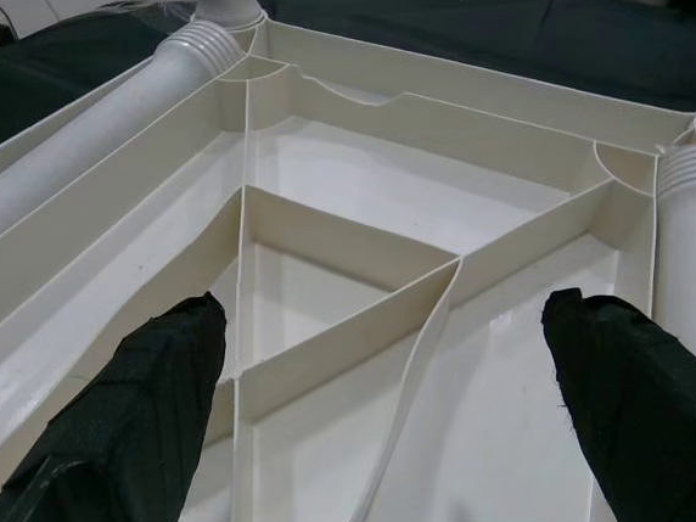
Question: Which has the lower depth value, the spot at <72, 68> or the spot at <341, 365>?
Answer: spot at <341, 365>

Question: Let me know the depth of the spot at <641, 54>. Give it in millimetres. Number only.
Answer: 379

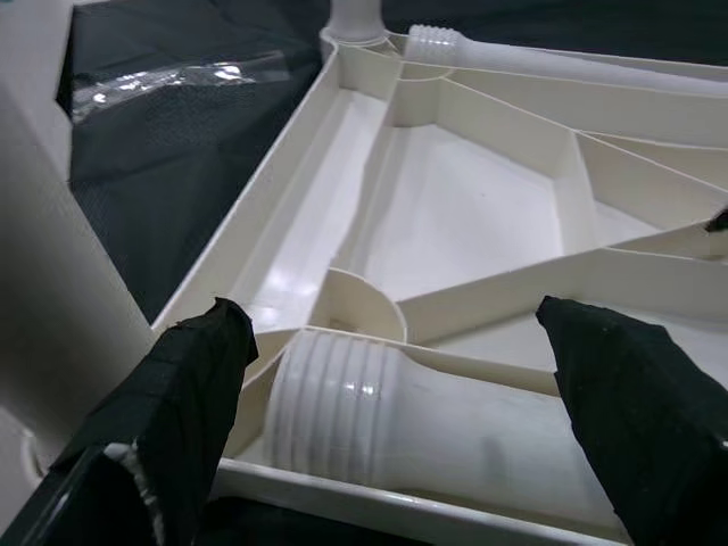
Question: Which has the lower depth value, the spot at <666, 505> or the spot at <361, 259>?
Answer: spot at <666, 505>

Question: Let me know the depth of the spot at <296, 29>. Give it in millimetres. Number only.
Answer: 412

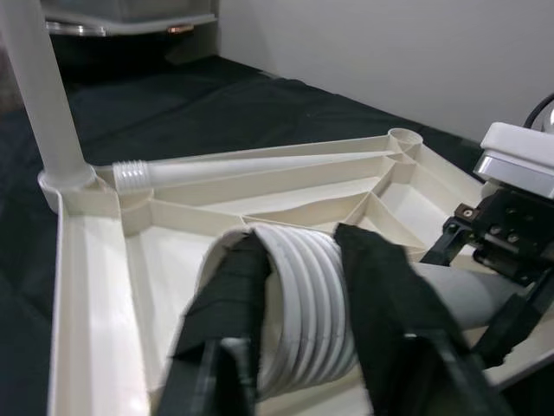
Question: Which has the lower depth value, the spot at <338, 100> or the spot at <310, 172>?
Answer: spot at <310, 172>

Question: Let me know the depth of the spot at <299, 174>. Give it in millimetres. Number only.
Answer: 404

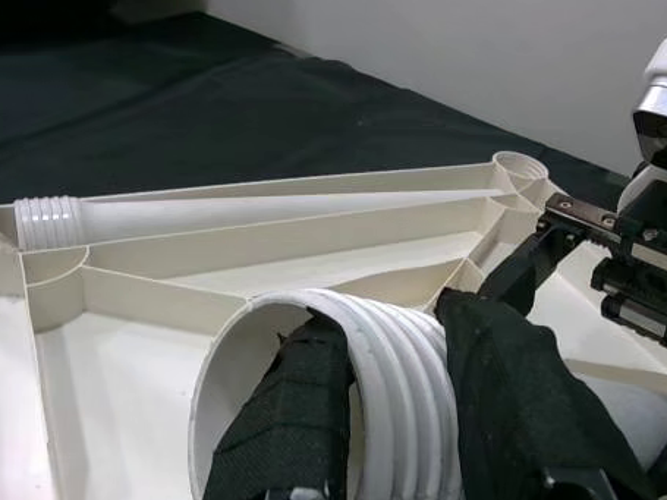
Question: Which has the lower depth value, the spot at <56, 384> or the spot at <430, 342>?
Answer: spot at <430, 342>

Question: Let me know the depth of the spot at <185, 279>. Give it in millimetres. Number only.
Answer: 345

